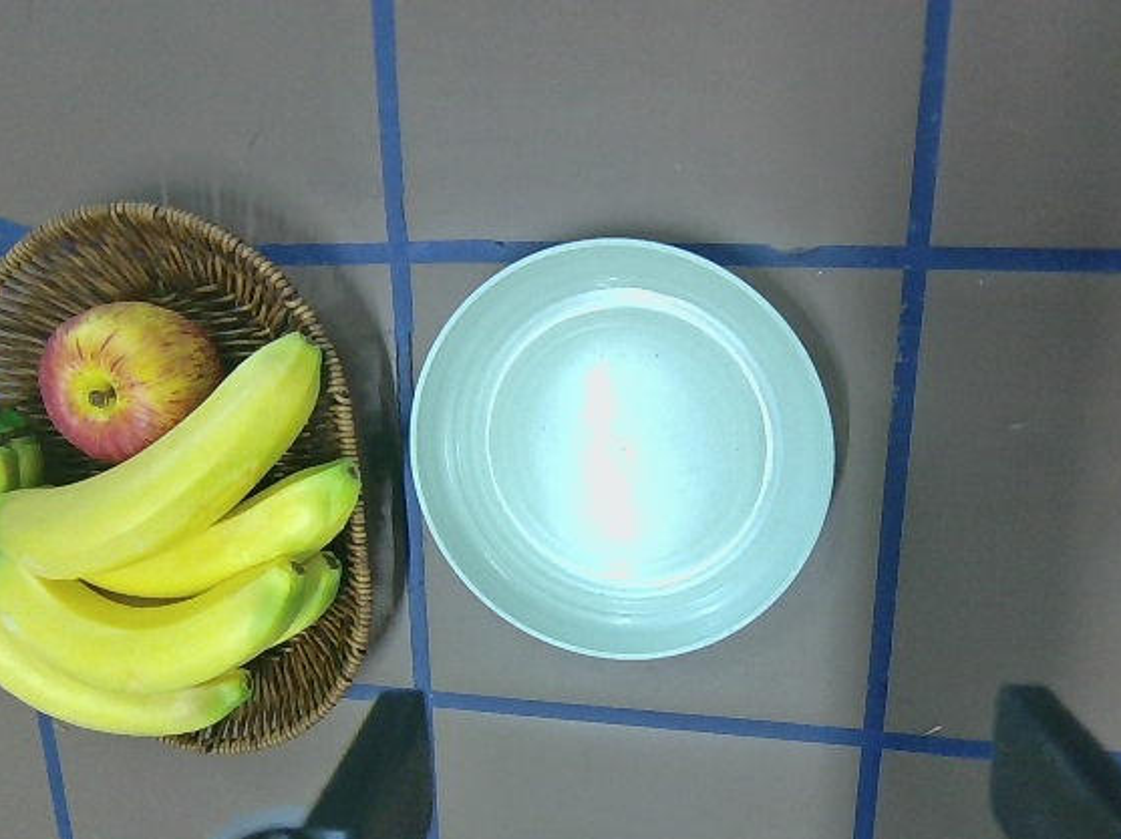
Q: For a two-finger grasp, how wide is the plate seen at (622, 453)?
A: Looks like 0.196m.
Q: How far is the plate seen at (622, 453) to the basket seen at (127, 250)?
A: I get 0.254m.
